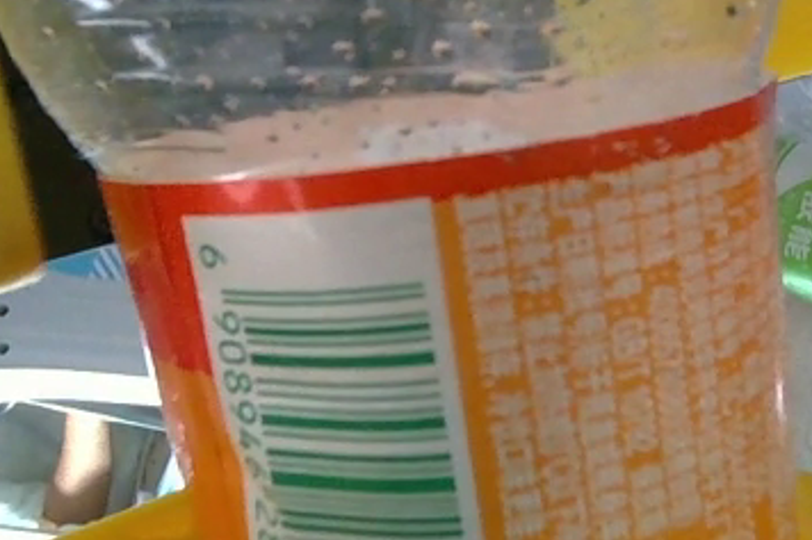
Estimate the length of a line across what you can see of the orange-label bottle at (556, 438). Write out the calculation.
Real size ≈ 4.0 cm
Opposite edges: (195, 488), (782, 407)
Size in pixels = √((782 − 195)² + (488 − 407)²) = 593 px
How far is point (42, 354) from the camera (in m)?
0.409
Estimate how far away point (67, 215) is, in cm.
12.6
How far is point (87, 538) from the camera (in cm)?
7.7
